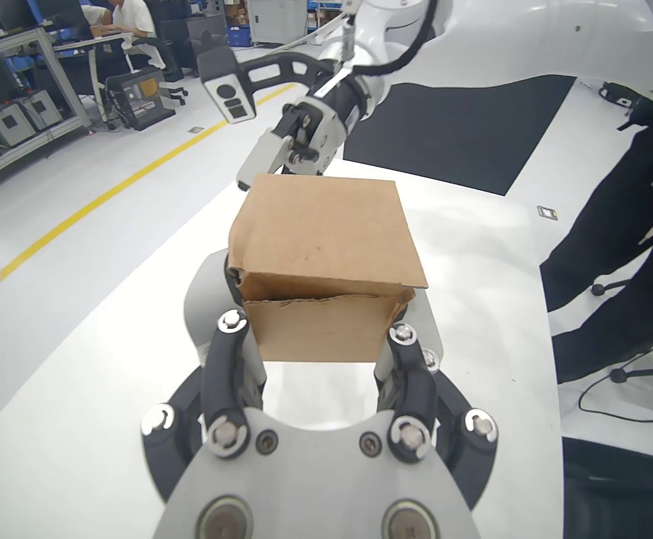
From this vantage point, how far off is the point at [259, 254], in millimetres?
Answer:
102
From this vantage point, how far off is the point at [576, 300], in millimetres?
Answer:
1161
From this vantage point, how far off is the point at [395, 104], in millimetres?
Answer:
920
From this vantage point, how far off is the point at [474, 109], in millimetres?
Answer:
828
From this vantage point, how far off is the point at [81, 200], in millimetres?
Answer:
1584
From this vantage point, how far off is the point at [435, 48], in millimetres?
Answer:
220
